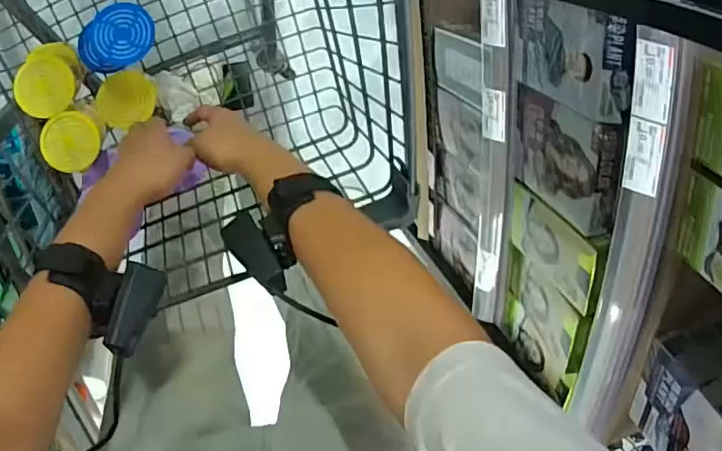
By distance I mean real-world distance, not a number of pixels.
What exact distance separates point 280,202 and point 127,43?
0.261 m

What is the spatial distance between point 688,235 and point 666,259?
5.1cm

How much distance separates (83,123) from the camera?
54.0 centimetres

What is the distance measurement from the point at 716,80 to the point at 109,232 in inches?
23.07

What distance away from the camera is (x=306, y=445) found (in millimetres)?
512

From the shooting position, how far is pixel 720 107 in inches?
18.79

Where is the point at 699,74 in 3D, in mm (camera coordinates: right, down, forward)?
(358, -167, 494)

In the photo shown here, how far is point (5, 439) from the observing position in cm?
27.8

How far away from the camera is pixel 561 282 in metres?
0.790

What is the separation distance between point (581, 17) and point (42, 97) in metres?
0.615

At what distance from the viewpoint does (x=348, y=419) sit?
0.590 meters

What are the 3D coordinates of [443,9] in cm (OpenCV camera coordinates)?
(16.6, -41.0, 100.3)

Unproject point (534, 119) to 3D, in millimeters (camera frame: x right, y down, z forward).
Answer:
(255, -157, 783)

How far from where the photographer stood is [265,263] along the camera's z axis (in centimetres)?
44.1

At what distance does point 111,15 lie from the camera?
1.672ft

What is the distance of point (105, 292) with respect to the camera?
1.256 ft
